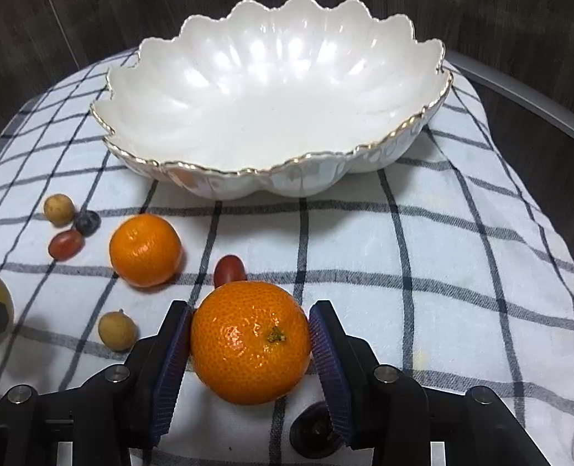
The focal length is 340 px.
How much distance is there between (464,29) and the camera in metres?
0.407

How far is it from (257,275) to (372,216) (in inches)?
3.20

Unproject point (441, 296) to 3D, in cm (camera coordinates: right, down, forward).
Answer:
(8.7, 3.6, 17.4)

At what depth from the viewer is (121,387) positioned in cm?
6.8

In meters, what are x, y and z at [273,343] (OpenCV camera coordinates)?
(-0.004, 0.034, 0.102)

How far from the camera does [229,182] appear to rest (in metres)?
0.169

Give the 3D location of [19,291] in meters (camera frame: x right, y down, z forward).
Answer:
(-0.198, 0.047, 0.195)

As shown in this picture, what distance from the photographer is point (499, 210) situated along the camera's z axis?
200 mm

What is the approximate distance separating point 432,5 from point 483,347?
0.509 metres

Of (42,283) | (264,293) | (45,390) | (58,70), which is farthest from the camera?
(58,70)

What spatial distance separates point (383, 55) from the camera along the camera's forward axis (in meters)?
0.281

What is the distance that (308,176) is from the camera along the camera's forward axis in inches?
6.52

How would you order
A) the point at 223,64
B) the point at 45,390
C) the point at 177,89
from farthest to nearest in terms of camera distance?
the point at 223,64
the point at 177,89
the point at 45,390

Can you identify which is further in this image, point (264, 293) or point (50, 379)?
point (50, 379)

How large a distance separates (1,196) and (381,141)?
355 mm

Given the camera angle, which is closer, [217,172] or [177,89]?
[217,172]

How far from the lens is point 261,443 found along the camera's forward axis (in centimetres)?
13.8

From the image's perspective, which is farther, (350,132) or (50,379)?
(350,132)

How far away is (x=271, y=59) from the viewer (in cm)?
33.1

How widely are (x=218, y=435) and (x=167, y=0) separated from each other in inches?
29.27

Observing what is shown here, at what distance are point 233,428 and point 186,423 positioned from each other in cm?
2.4

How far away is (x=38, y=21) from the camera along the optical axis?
1.294ft

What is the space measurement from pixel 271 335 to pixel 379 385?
4.0cm
